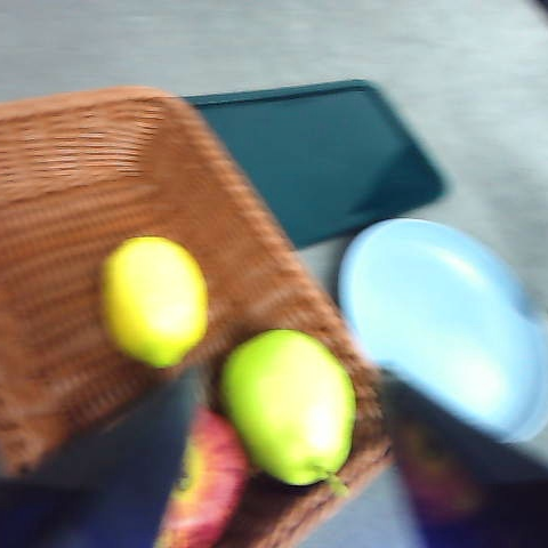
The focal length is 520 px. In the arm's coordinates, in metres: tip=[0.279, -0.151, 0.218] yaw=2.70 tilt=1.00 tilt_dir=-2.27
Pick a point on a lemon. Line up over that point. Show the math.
Lemon: pixel (154, 299)
Where the gripper would land: (160, 513)
Offset right in the image: about -0.027 m
Offset up in the image: about 0.099 m
Image right, in the arm's axes = (cos(yaw), sin(yaw)) = (cos(2.70), sin(2.70)) = (-0.904, 0.427)
Image up, in the arm's axes = (-sin(yaw), cos(yaw)) = (-0.427, -0.904)
Move = offset right * image right + offset up * image up = -0.027 * (-0.904, 0.427) + 0.099 * (-0.427, -0.904) = (-0.018, -0.101) m
Target = tip + move = (0.279, -0.151) + (-0.018, -0.101) = (0.261, -0.252) m
Distance to move = sqrt((-0.018)^2 + (-0.101)^2) = 0.103 m
Already lined up (within 0.02 m)? 0.103 >= 0.02, so no
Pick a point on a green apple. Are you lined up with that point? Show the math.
Green apple: pixel (290, 404)
Where the gripper would land: (160, 513)
Offset right in the image: about 0.048 m
Offset up in the image: about 0.043 m
Image right, in the arm's axes = (cos(yaw), sin(yaw)) = (cos(2.70), sin(2.70)) = (-0.904, 0.427)
Image up, in the arm's axes = (-sin(yaw), cos(yaw)) = (-0.427, -0.904)
Move = offset right * image right + offset up * image up = 0.048 * (-0.904, 0.427) + 0.043 * (-0.427, -0.904) = (-0.062, -0.018) m
Target = tip + move = (0.279, -0.151) + (-0.062, -0.018) = (0.217, -0.169) m
Distance to move = sqrt((-0.062)^2 + (-0.018)^2) = 0.065 m
Lined up (within 0.02 m)? 0.065 >= 0.02, so no
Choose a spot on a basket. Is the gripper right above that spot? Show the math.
Basket: pixel (19, 170)
Where the gripper would land: (160, 513)
Offset right in the image: about -0.120 m
Offset up in the image: about 0.193 m
Image right, in the arm's axes = (cos(yaw), sin(yaw)) = (cos(2.70), sin(2.70)) = (-0.904, 0.427)
Image up, in the arm's axes = (-sin(yaw), cos(yaw)) = (-0.427, -0.904)
Move = offset right * image right + offset up * image up = -0.120 * (-0.904, 0.427) + 0.193 * (-0.427, -0.904) = (0.026, -0.226) m
Target = tip + move = (0.279, -0.151) + (0.026, -0.226) = (0.305, -0.377) m
Distance to move = sqrt(0.026^2 + (-0.226)^2) = 0.227 m
Lined up (within 0.02 m)? 0.227 >= 0.02, so no
